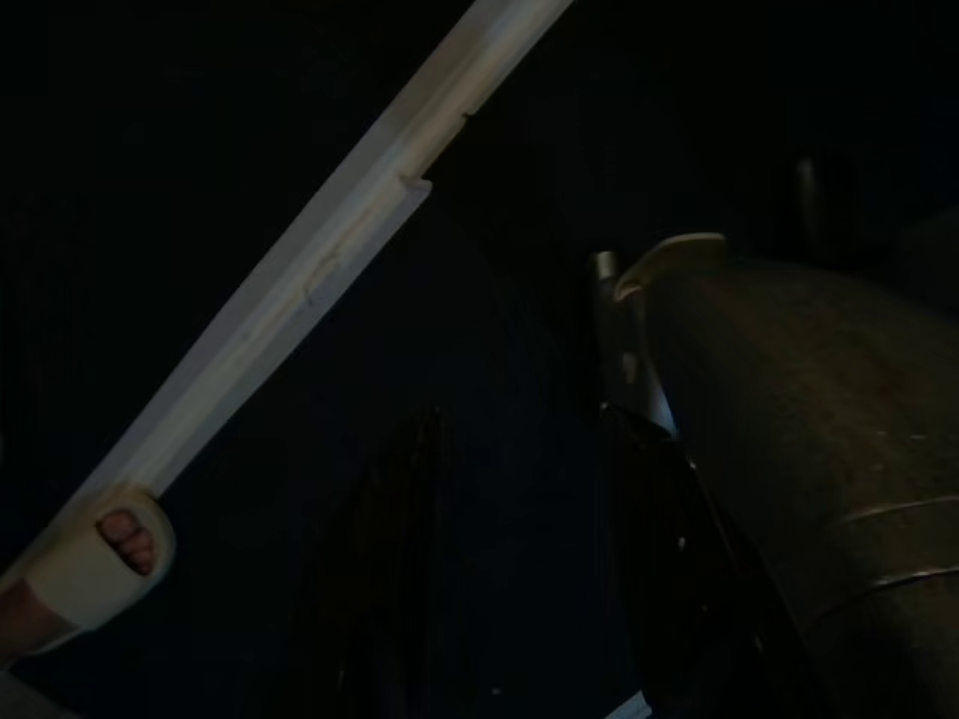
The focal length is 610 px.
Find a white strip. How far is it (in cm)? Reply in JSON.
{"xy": [375, 190], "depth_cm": 58.1}
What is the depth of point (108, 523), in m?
0.665
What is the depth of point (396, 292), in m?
0.615
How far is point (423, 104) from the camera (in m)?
0.566
